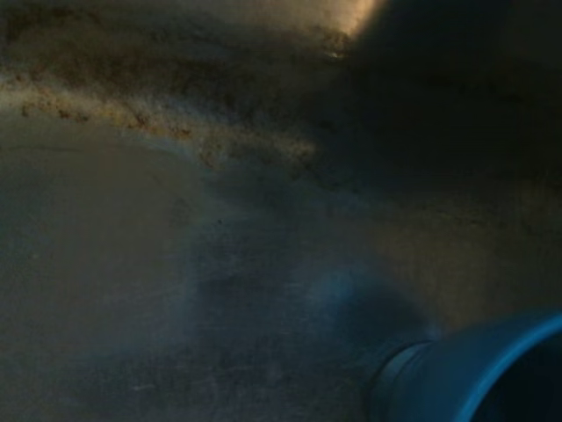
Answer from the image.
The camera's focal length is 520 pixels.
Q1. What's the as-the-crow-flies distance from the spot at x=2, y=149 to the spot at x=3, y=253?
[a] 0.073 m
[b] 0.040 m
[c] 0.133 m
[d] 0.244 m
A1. b

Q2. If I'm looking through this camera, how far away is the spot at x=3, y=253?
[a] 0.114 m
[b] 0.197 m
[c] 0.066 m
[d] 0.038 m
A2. b

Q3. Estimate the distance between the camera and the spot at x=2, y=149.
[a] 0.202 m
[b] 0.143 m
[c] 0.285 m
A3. a

